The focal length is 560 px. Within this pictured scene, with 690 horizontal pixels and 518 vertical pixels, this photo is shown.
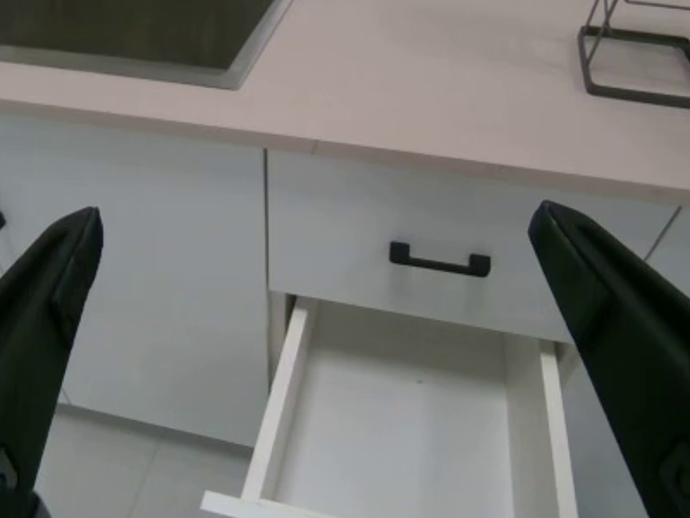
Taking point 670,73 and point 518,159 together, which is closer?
point 518,159

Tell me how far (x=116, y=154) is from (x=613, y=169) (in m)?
0.473

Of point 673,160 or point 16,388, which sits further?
point 673,160

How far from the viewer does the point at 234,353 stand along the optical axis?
30.46 inches

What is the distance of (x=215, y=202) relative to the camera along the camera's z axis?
0.589 m

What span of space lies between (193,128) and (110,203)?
0.167 metres

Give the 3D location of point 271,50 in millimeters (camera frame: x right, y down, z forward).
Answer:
(-85, -237, 632)

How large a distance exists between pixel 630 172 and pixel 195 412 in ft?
2.326

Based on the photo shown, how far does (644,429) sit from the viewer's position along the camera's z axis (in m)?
0.100

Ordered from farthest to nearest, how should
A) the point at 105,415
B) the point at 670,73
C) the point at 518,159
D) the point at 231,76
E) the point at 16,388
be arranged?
1. the point at 105,415
2. the point at 670,73
3. the point at 231,76
4. the point at 518,159
5. the point at 16,388

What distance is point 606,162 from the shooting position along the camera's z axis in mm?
516

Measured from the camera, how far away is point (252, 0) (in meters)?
0.856

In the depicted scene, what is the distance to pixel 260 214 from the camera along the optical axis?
59.6 cm

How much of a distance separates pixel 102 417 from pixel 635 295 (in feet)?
3.699

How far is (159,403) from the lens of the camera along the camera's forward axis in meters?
0.897

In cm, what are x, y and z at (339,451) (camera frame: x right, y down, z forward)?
(-0.8, 25.3, 73.2)

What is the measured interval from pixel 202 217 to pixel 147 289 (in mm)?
165

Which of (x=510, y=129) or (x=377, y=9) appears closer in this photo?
(x=510, y=129)

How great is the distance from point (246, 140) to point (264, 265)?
179 millimetres

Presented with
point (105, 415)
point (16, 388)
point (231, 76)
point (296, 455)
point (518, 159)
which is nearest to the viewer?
point (16, 388)

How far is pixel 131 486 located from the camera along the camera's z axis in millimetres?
983

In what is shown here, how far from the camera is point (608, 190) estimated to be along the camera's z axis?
507mm

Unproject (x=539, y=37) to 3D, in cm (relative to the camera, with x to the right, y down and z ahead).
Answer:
(23.2, -26.8, 70.4)
